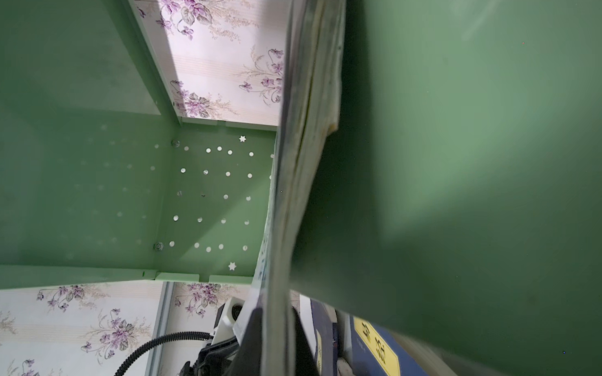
farthest of the surface at (x=202, y=184) and the surface at (x=25, y=318)	The surface at (x=25, y=318).
front-most of the surface at (x=244, y=345), the surface at (x=221, y=253)	The surface at (x=244, y=345).
range to the surface at (x=240, y=96)	535 mm.
3D dist the surface at (x=240, y=96) to the surface at (x=221, y=253)	317 mm.
